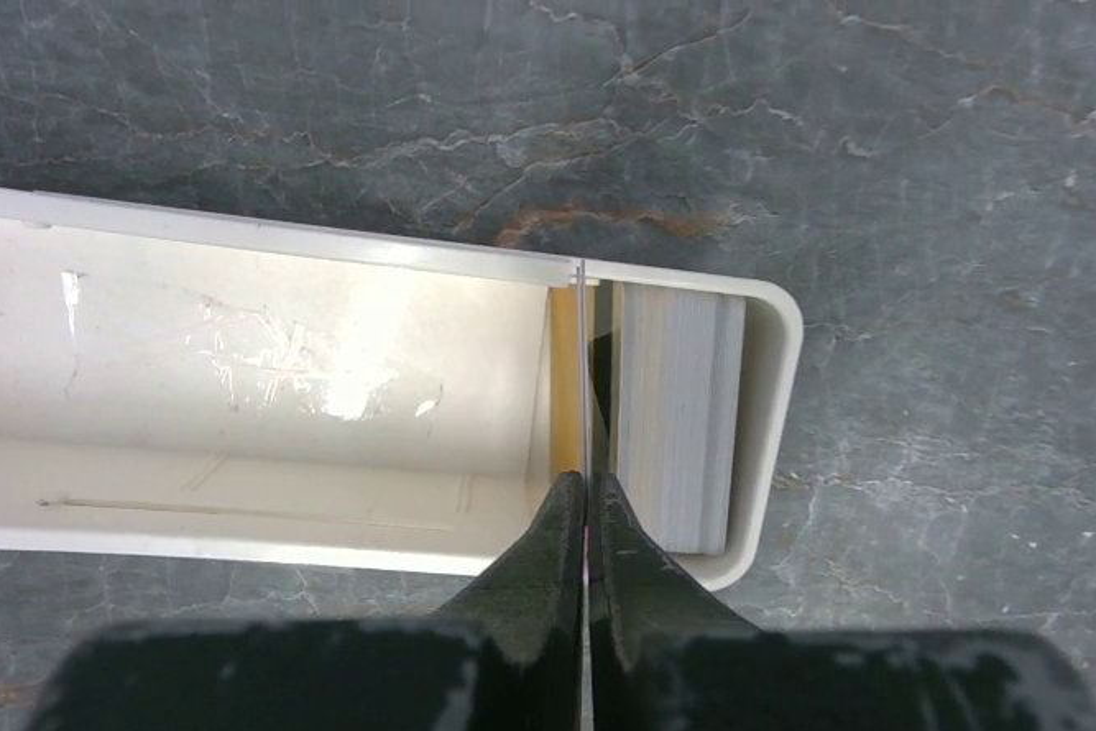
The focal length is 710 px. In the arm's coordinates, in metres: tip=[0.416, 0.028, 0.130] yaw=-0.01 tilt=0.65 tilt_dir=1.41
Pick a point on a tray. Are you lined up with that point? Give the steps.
Tray: pixel (216, 427)
Where the gripper would land if it went straight down: (555, 378)
Error right in the picture ≈ -0.119 m
Error up in the picture ≈ -0.015 m
Picture right, in the arm's axes = (cos(yaw), sin(yaw)) = (cos(-0.01), sin(-0.01)) = (1.000, -0.010)
Picture up, in the arm's axes = (-sin(yaw), cos(yaw)) = (0.010, 1.000)
Move = error right · picture right + error up · picture up = -0.119 · (1.000, -0.010) + (-0.015) · (0.010, 1.000) = (-0.119, -0.014) m
Goal = tip + move = (0.416, 0.028) + (-0.119, -0.014) = (0.297, 0.014) m
Distance to move = √((-0.119)² + (-0.014)²) = 0.120 m
Lined up (within 0.02 m)? 0.120 ≥ 0.02, so no
